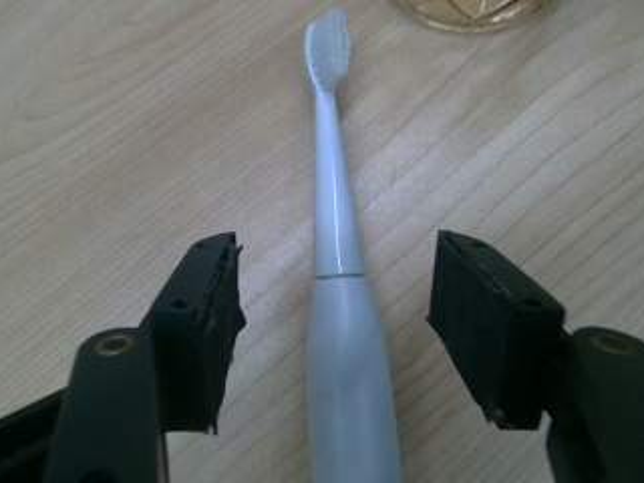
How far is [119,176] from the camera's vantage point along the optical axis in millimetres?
154

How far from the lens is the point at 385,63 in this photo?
0.151 metres

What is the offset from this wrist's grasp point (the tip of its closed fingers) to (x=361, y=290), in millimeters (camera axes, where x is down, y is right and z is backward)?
(6, 9, -10)

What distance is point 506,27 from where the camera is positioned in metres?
0.146

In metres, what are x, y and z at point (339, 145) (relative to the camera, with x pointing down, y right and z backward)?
(-0.029, 0.005, -0.133)

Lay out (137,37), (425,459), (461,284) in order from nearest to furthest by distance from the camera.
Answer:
1. (461,284)
2. (425,459)
3. (137,37)

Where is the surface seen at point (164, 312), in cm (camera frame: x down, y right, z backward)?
(1.2, -2.6, -7.0)

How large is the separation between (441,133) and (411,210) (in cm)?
2.7

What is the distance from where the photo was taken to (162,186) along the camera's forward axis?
0.499ft

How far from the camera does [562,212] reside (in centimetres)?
13.9

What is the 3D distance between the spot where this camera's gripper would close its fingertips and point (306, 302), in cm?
3.2

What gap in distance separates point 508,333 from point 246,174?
0.337ft

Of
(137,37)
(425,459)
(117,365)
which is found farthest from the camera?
(137,37)

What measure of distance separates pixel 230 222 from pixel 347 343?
0.059 m

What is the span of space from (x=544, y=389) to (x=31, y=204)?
0.171 m

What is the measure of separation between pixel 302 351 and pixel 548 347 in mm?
82

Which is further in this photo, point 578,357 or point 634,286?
point 634,286

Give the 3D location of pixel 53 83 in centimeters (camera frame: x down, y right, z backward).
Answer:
(-6.1, -10.4, -16.1)

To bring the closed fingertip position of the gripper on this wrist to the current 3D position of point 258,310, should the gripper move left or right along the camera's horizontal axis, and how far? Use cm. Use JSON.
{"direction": "left", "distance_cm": 2.3}

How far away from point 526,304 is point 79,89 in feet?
0.548

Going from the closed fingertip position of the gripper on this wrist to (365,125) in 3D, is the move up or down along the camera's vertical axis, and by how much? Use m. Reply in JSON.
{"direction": "up", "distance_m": 0.047}

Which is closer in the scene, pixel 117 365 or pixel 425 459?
pixel 117 365

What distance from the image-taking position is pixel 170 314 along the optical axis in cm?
7.0

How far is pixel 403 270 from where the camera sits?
14.1 cm

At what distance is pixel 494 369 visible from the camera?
0.254 feet

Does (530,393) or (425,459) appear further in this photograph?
(425,459)

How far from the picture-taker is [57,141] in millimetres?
158
